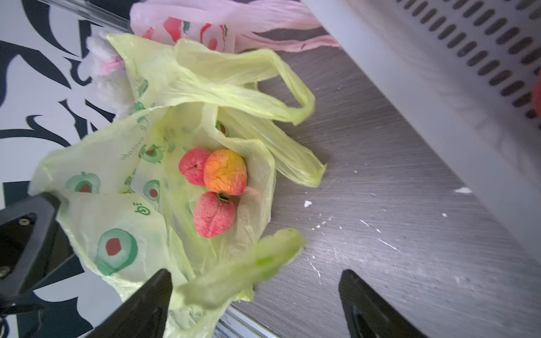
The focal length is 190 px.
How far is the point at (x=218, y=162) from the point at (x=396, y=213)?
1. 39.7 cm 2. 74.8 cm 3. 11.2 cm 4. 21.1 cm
4
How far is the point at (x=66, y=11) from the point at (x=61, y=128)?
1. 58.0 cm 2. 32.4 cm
2
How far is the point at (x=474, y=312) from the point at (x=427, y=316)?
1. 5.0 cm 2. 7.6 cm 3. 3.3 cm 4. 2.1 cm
3
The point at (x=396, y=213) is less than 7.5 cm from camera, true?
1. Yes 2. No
2
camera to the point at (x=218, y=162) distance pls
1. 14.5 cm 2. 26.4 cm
2
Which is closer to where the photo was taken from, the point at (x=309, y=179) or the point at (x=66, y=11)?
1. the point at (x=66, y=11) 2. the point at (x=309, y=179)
2
